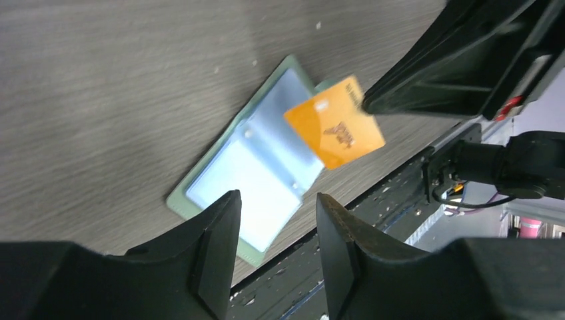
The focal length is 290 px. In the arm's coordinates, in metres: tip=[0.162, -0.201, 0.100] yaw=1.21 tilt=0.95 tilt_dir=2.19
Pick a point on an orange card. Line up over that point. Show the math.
Orange card: pixel (338, 130)
Spot straight below the gripper: (209, 174)
Offset right in the picture ≈ 0.071 m
Offset up in the picture ≈ 0.032 m
Picture right, in the arm's axes = (cos(yaw), sin(yaw)) = (cos(1.21), sin(1.21)) = (0.353, 0.936)
Picture up, in the arm's axes = (-sin(yaw), cos(yaw)) = (-0.936, 0.353)
Move = offset right × picture right + offset up × picture up = 0.071 × (0.353, 0.936) + 0.032 × (-0.936, 0.353) = (-0.005, 0.078) m
Goal = tip + move = (0.162, -0.201) + (-0.005, 0.078) = (0.157, -0.123) m
Length of the move = √((-0.005)² + 0.078²) = 0.078 m
Lined up before the move (within 0.02 m)? 0.078 ≥ 0.02, so no
